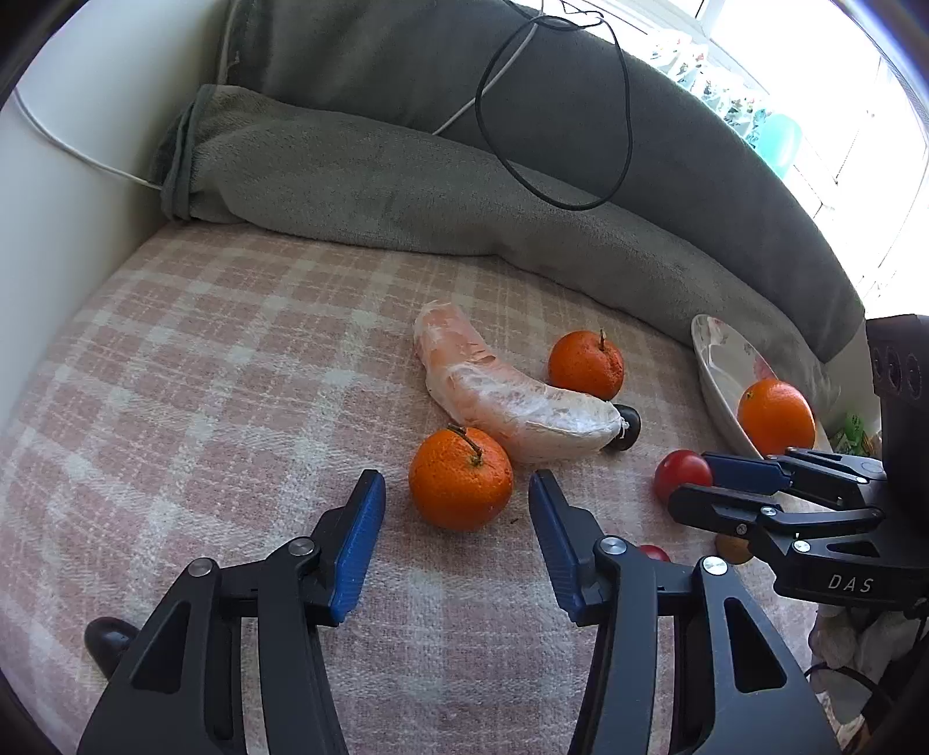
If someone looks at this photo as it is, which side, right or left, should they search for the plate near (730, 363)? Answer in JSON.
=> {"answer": "right"}
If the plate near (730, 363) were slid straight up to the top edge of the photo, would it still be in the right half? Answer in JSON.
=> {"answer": "yes"}
